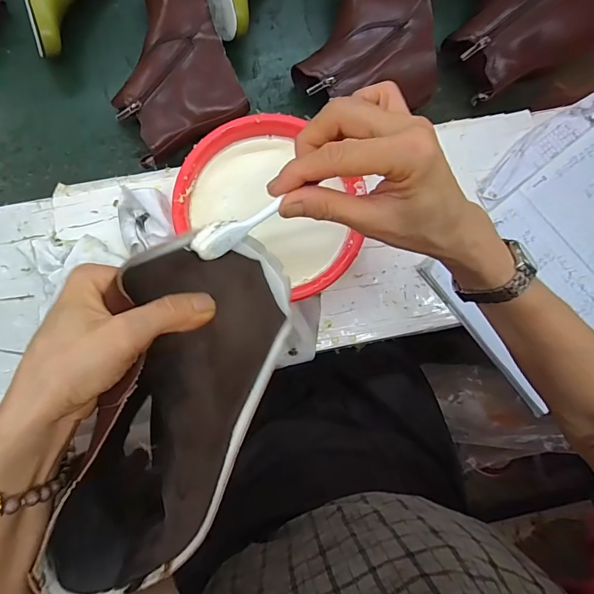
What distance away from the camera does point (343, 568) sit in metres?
0.25

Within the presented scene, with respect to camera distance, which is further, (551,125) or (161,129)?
(551,125)

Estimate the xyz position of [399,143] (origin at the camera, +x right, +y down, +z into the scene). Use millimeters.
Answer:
(57, -88, 233)

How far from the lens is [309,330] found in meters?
0.46

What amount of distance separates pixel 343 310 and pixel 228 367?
0.833 ft

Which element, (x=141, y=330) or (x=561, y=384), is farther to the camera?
(x=561, y=384)

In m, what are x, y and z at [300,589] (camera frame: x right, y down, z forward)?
(-0.001, 0.159, 0.250)

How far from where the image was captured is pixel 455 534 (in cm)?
26.4

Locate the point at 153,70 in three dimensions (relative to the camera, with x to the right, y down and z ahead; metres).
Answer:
(-0.176, -0.280, 0.457)

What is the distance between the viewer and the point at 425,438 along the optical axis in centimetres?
51.3

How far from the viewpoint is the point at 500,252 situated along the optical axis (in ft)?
0.97

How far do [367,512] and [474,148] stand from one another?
426mm

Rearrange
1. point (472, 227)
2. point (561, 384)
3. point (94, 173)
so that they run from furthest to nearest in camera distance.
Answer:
1. point (94, 173)
2. point (561, 384)
3. point (472, 227)

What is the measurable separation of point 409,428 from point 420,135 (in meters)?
0.37

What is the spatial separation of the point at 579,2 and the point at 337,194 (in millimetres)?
487

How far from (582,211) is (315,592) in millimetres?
505

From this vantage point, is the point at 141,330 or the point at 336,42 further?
the point at 336,42

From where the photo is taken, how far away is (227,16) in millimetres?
467

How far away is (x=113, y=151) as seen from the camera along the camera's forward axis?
49.0cm

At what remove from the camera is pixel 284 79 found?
0.53m

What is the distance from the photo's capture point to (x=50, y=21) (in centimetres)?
43.4

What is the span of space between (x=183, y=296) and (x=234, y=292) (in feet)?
0.11

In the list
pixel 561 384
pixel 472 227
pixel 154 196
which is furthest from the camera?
pixel 154 196
